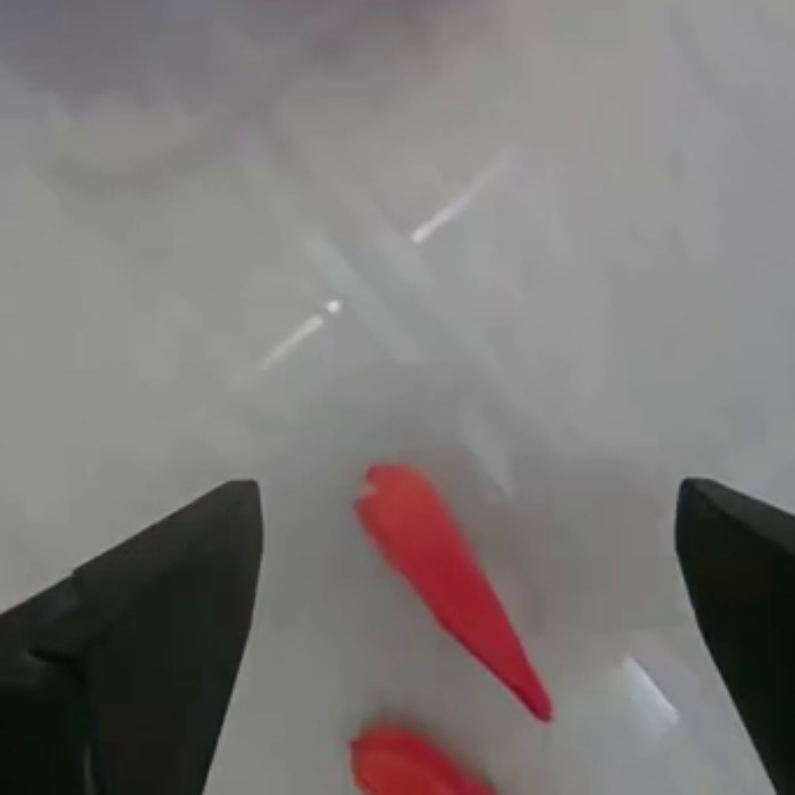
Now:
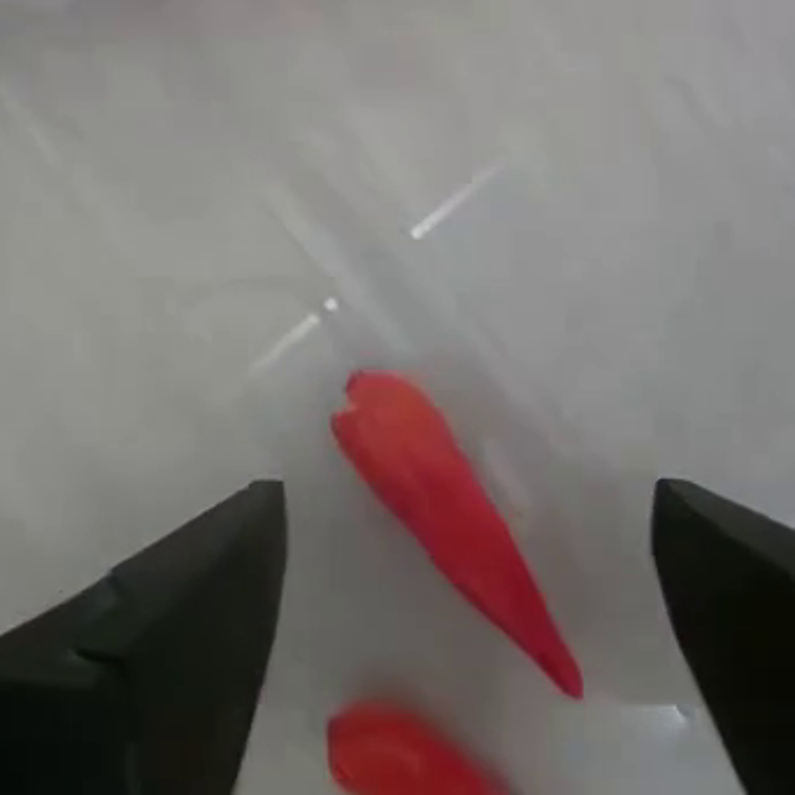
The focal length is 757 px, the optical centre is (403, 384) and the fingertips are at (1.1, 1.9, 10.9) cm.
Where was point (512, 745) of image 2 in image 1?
[497, 757]
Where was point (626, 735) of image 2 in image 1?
[617, 740]
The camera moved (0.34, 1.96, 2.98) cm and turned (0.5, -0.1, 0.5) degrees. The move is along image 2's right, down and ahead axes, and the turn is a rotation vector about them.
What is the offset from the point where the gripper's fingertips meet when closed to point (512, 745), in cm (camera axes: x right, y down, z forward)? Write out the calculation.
Same point in image 1: (497, 757)
Lens distortion: small, but there's too little parallax to triangulate reliably
Depth ≈ 11.9 cm
Right of the camera = (x − centre x) × depth / focal length = (512 − 403) × 11.9 / 757 = 1.7 cm
Down from the camera = (y − centre y) × depth / focal length = (745 − 384) × 11.9 / 757 = 5.7 cm
Offset = (right, down, depth) − fingertips = (1.7, 5.7, 11.9) − (1.1, 1.9, 10.9) = (0.6, 3.8, 1.0) cm
Between the fingers? no
